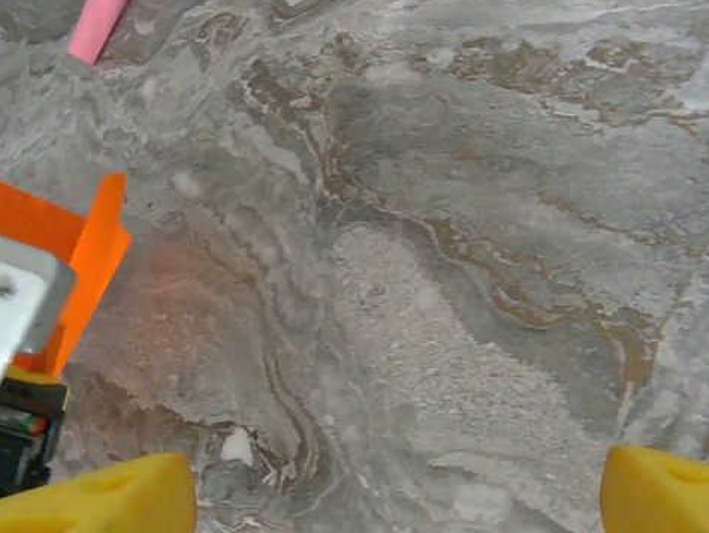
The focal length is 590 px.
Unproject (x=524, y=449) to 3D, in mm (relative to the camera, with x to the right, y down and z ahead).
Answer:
(69, 74, 233)

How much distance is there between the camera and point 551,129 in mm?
269

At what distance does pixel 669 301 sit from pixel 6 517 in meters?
0.222

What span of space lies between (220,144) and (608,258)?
25.9 cm

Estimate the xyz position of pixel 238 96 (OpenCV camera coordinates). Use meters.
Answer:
(-0.077, -0.114, 0.396)

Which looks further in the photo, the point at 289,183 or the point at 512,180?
the point at 289,183

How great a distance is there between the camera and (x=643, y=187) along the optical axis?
23.8 centimetres

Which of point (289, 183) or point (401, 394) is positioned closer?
point (401, 394)

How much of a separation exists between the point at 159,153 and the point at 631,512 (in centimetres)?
40.2

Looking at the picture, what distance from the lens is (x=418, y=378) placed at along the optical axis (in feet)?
0.877

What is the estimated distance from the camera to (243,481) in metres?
0.301

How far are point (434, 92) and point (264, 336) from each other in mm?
161

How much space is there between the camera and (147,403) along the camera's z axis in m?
0.353

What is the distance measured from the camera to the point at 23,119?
54.9 centimetres

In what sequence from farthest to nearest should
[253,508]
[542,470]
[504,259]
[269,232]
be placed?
1. [269,232]
2. [253,508]
3. [504,259]
4. [542,470]

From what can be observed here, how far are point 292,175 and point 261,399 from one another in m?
0.129

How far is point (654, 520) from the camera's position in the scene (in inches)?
2.96

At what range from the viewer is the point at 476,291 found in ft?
0.869

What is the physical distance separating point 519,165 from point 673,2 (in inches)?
3.99

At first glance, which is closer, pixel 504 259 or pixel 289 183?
pixel 504 259

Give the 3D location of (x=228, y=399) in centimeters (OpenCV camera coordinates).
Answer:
(-6.8, 7.2, 32.2)

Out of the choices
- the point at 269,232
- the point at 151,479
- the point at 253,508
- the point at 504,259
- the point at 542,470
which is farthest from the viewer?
the point at 269,232

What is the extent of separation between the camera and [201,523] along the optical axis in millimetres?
307
